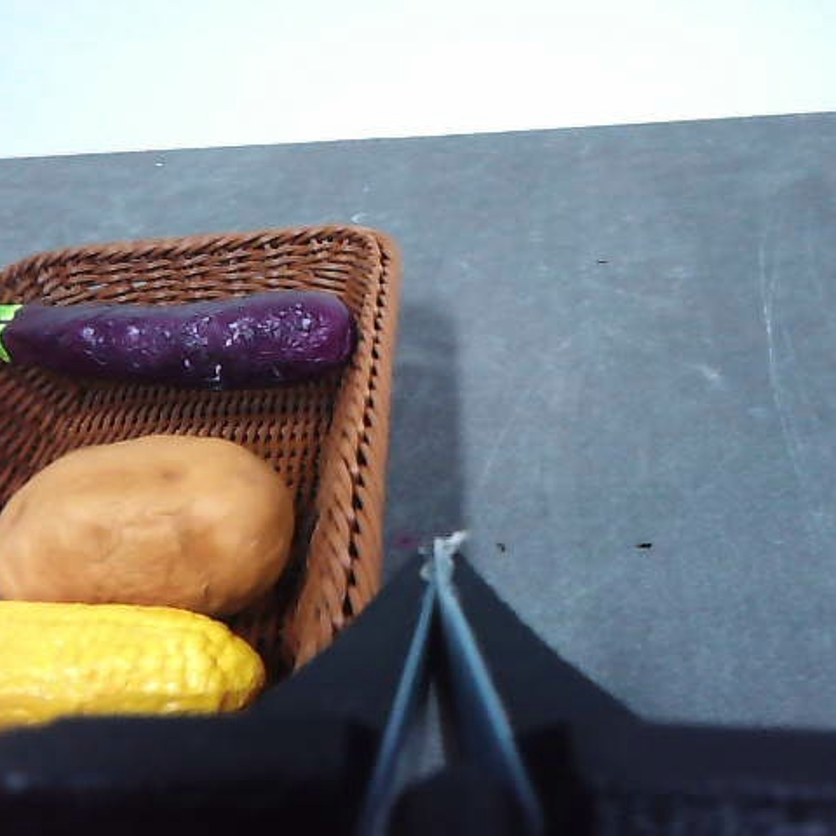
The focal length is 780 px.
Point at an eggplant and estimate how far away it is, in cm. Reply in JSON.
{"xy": [270, 338], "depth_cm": 29.9}
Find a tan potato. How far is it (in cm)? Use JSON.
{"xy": [171, 521], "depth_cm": 22.3}
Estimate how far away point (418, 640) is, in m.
0.10
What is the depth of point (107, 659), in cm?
20.2
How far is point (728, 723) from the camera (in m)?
0.23
